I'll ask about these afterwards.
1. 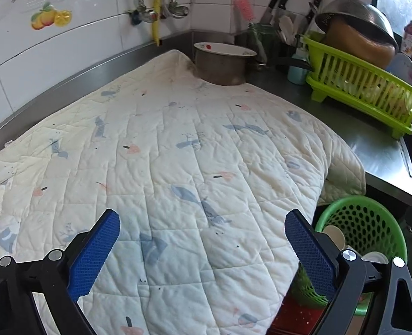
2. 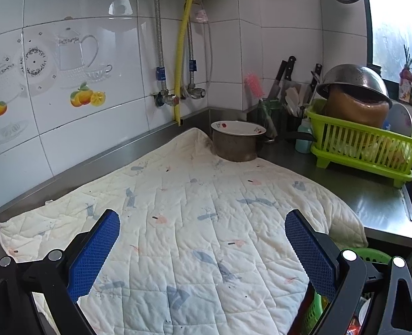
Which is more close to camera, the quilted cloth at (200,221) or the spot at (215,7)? quilted cloth at (200,221)
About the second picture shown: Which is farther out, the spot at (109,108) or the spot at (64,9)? spot at (109,108)
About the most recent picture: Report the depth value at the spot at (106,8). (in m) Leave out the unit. 0.365
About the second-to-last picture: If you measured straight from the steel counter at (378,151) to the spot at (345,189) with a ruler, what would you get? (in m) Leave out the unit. 0.142
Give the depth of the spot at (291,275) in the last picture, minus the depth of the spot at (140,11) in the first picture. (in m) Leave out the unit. -0.098
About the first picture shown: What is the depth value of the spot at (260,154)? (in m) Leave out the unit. 0.362
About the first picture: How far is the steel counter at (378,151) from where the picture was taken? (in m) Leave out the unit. 0.393
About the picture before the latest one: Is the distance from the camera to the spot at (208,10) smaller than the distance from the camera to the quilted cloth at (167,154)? No
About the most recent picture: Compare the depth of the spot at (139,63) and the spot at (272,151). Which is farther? spot at (272,151)
